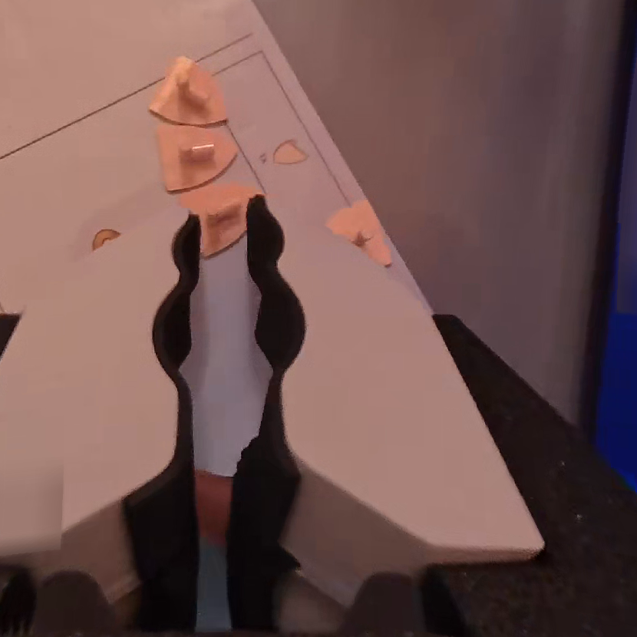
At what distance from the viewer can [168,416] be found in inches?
3.03

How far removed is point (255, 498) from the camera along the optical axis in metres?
0.145

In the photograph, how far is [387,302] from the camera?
0.326 ft

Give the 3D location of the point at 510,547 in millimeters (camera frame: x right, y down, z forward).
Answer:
(19, 23, 69)

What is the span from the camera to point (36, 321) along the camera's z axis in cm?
8.8

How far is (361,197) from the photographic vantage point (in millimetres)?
157

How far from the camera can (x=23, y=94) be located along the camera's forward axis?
0.142 metres

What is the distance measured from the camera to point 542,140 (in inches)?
6.55

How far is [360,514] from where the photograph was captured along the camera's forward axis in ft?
0.230

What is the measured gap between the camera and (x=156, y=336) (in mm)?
88
